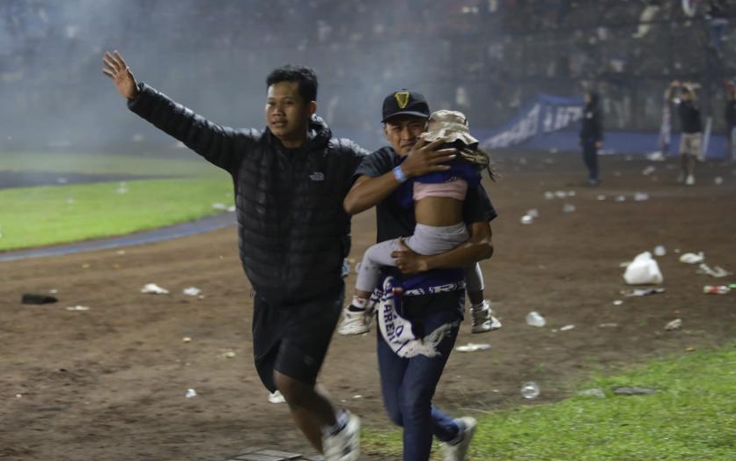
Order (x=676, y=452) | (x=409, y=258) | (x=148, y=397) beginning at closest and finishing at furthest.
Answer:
1. (x=409, y=258)
2. (x=676, y=452)
3. (x=148, y=397)

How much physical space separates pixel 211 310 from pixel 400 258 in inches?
240

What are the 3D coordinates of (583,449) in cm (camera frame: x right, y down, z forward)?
(105, 106, 594)

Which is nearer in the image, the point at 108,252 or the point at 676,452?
the point at 676,452

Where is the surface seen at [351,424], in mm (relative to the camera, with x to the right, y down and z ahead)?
(-69, 825, 5179)

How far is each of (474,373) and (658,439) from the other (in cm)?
202

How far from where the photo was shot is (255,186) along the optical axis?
5026 millimetres

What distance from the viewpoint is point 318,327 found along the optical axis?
5019 millimetres

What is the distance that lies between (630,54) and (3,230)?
20.7 m

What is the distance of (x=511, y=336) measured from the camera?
9.19 meters

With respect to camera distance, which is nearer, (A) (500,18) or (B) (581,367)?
(B) (581,367)

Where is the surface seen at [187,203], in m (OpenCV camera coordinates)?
(-3.15, -0.47, 21.32)

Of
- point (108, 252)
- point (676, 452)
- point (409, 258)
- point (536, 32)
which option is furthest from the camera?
point (536, 32)

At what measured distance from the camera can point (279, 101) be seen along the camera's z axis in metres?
4.94

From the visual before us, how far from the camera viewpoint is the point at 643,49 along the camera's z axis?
3284 centimetres

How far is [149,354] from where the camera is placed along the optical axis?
342 inches

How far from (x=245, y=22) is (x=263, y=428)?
39974mm

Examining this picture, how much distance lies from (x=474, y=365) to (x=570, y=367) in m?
0.63

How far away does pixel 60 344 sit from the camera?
900cm

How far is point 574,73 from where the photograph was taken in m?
34.6

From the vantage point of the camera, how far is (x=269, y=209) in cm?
500

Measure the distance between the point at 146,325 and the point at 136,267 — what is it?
11.4 ft

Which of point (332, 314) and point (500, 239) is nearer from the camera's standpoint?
point (332, 314)
